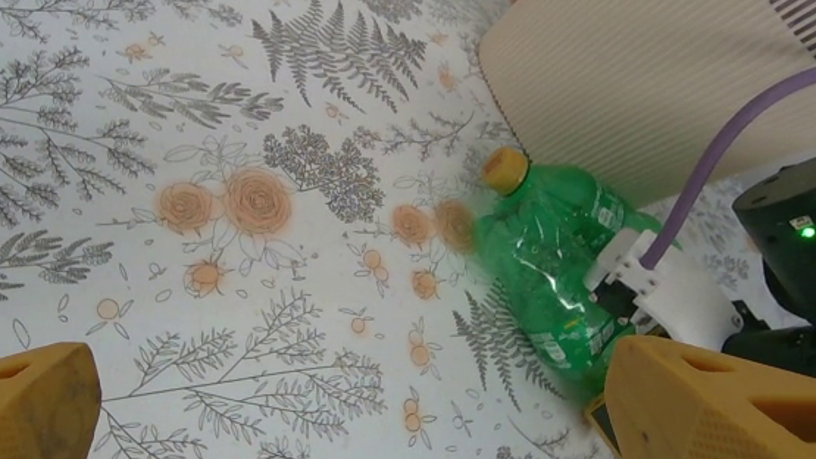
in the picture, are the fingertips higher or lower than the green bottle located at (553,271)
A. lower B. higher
A. lower
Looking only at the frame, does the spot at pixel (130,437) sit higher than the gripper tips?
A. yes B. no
B. no
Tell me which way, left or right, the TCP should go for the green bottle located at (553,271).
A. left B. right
B. right
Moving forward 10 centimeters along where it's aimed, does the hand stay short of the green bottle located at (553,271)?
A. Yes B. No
A. Yes
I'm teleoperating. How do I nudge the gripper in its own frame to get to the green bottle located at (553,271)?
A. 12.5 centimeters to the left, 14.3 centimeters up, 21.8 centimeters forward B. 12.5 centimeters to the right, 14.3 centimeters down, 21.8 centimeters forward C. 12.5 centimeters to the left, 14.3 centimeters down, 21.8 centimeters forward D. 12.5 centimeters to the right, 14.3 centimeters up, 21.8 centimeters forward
B. 12.5 centimeters to the right, 14.3 centimeters down, 21.8 centimeters forward
